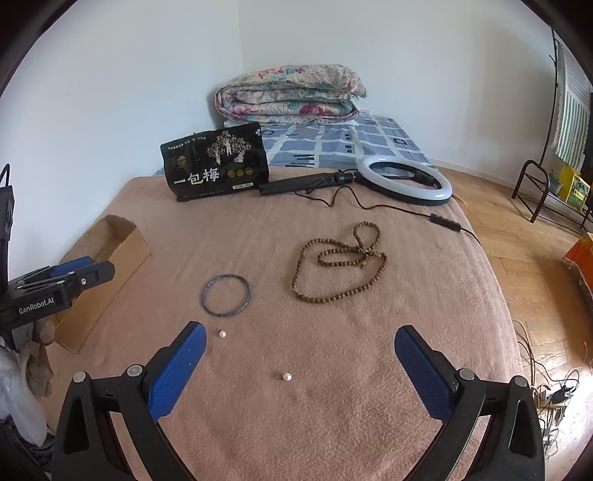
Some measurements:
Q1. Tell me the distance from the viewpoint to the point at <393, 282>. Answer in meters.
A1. about 0.295 meters

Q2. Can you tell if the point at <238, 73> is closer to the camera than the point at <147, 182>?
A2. no

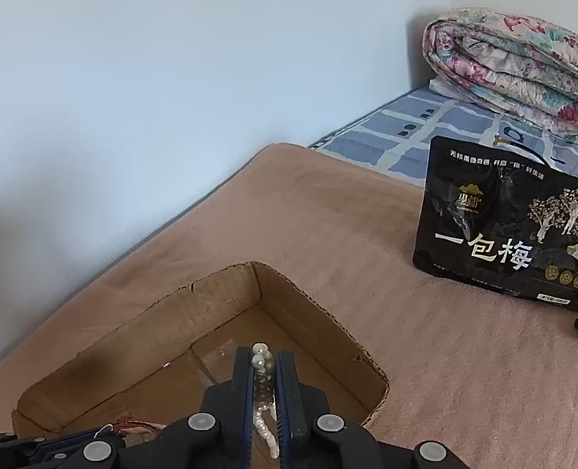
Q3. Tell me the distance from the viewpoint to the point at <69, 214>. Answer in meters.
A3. about 0.335 meters

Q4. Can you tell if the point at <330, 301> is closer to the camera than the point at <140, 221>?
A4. yes

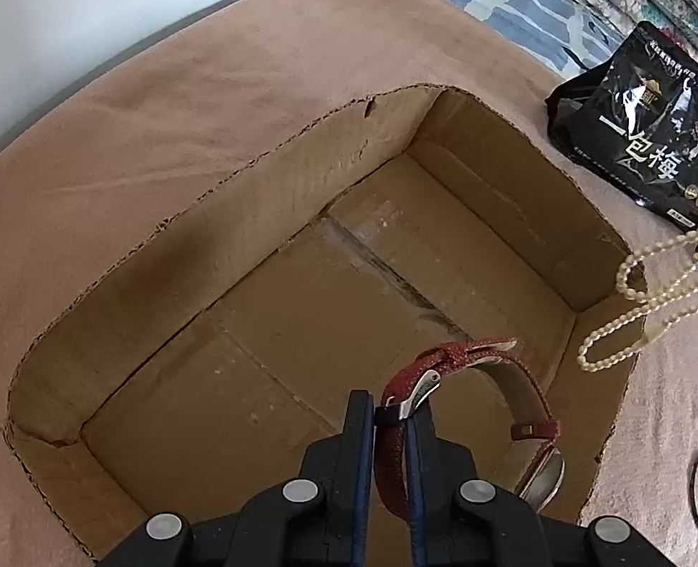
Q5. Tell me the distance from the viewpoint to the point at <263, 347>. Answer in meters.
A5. about 0.186 meters

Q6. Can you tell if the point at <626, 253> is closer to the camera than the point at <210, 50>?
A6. yes

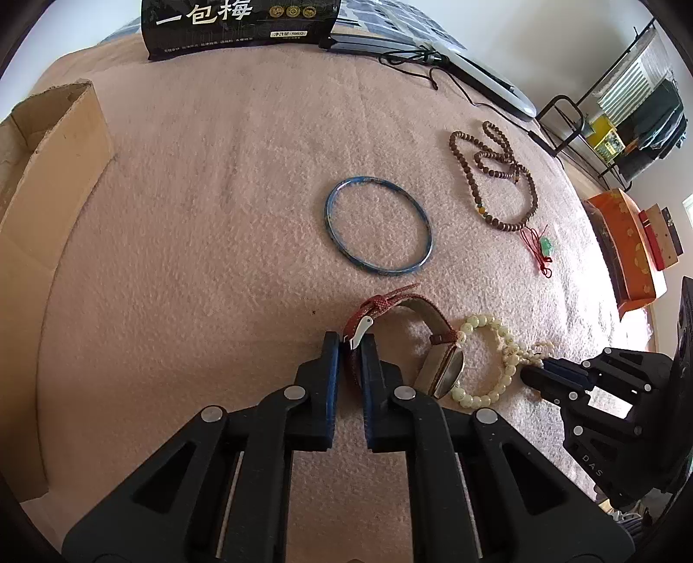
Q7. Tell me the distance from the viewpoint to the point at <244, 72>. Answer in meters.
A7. about 0.189 meters

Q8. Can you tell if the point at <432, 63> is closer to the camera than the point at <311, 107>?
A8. no

